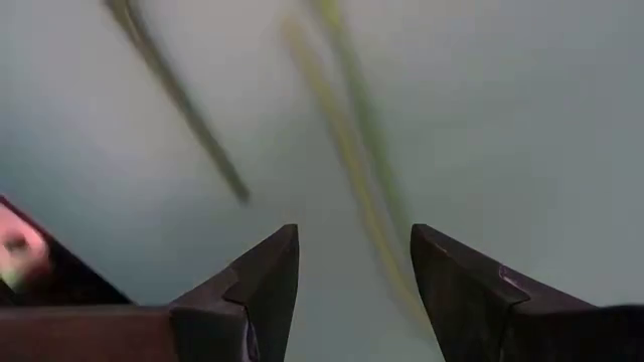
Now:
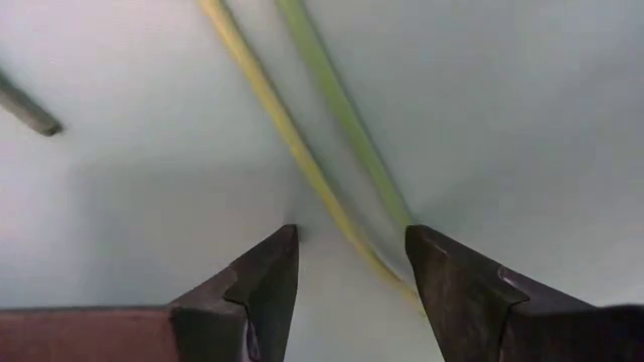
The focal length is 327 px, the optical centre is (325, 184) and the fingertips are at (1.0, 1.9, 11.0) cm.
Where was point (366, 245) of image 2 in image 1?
[394, 262]
